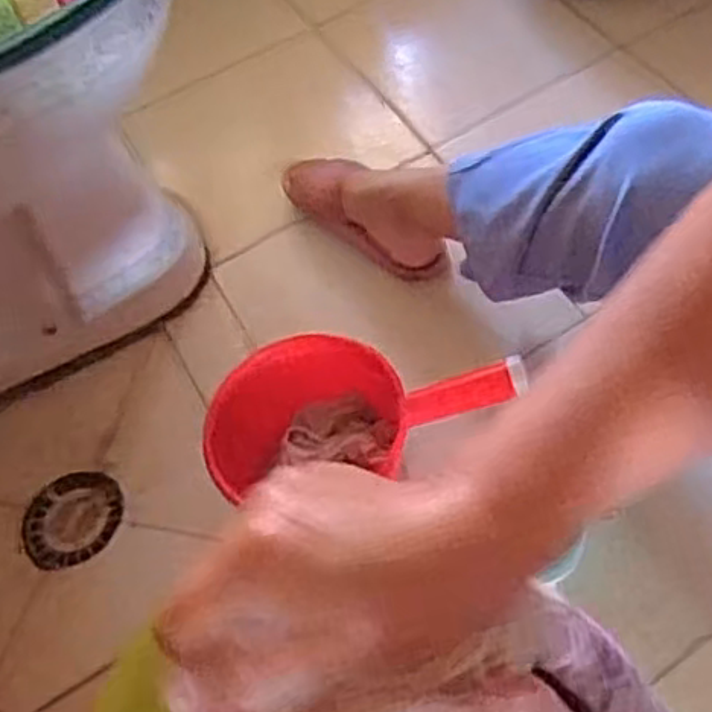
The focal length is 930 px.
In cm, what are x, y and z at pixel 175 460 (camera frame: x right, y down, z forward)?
(-16.6, 9.2, 91.8)

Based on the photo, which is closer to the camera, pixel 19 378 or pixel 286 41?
pixel 19 378

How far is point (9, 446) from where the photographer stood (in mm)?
974

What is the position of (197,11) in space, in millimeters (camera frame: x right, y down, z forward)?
(-226, -492, 1289)

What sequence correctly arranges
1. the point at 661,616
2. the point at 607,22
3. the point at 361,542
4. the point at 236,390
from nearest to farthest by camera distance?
the point at 361,542
the point at 661,616
the point at 236,390
the point at 607,22

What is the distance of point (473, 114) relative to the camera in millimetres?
1108

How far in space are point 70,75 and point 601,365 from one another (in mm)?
523

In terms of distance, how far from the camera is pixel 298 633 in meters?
0.291

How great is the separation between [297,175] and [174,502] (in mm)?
371

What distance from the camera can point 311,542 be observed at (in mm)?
301

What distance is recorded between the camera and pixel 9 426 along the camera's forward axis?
3.234 feet

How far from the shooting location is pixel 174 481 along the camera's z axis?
2.987 ft

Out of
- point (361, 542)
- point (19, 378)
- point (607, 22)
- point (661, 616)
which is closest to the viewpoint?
point (361, 542)

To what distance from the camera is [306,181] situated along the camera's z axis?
3.347 ft

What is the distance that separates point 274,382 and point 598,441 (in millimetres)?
559

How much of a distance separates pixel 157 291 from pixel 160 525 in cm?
25.5

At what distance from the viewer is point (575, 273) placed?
0.758 m

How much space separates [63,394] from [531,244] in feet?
1.708

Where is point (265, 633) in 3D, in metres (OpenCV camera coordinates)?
(-0.025, 0.079, 0.291)

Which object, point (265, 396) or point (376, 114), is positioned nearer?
point (265, 396)

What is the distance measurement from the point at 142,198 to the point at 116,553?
32.7 centimetres

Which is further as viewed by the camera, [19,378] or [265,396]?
[19,378]

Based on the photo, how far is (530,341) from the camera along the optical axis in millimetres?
935
